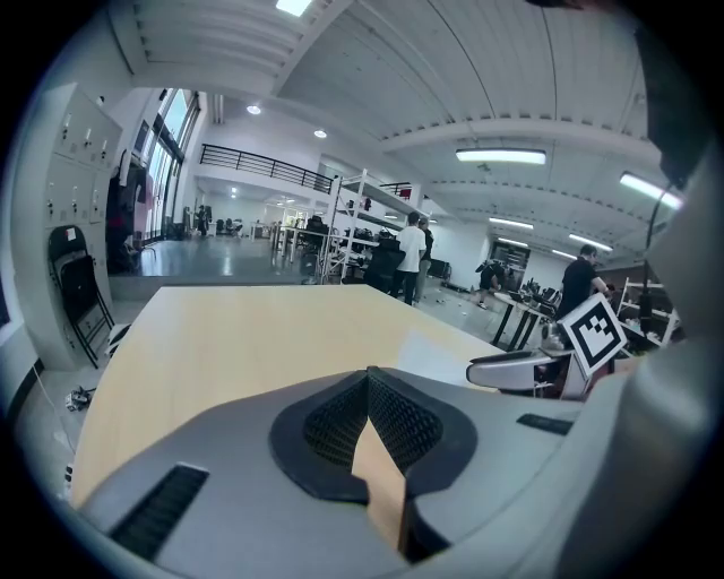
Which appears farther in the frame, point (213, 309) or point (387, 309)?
point (387, 309)

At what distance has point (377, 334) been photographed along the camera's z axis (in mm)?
499

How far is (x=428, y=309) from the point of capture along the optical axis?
3086mm

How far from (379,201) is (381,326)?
9.266 ft

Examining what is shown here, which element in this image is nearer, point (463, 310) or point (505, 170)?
point (505, 170)

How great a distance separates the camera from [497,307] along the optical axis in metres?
4.197

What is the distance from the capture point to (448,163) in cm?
245.3

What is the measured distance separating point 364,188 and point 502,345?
3.088m

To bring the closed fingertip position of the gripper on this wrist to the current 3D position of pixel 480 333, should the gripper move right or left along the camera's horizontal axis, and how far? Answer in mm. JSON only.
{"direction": "right", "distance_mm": 1925}

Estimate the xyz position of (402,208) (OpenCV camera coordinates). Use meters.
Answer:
(0.735, -1.504, 2.945)

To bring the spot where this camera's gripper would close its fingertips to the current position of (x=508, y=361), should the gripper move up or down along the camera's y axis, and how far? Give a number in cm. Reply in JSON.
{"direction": "down", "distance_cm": 2.8}

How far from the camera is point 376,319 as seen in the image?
59.9 centimetres

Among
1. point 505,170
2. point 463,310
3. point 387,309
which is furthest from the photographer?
point 463,310

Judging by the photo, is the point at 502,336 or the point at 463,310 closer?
the point at 502,336

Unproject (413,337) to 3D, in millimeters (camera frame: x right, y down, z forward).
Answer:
(77, 73, 247)

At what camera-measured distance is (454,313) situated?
3.096 metres

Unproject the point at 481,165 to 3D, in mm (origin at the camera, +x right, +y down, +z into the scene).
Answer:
(1612, -1686, 1734)

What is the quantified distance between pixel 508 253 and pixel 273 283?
258.11 inches

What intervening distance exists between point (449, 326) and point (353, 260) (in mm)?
1888

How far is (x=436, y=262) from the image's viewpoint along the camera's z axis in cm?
526.5

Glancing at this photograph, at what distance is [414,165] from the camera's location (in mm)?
2873

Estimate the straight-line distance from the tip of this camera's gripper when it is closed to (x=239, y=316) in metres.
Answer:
0.451

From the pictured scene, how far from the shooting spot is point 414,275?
2.525m

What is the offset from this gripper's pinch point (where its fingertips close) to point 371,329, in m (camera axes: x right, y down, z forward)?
(0.020, 0.070, 0.407)

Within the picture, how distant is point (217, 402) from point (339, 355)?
0.816ft

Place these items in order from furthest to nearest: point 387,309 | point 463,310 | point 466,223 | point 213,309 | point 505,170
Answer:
point 466,223 > point 463,310 > point 505,170 > point 387,309 > point 213,309

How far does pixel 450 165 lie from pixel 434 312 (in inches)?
107.87
